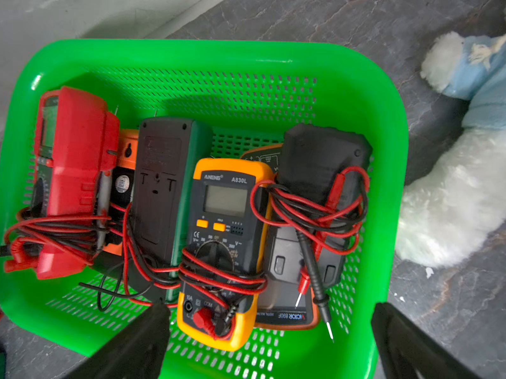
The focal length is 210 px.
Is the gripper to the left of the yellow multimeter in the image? No.
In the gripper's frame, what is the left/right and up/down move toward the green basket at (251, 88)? Left by 0.024 m and up by 0.078 m.
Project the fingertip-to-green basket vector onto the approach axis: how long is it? Approx. 0.152 m.
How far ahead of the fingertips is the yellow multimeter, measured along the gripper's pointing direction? Approx. 0.074 m.
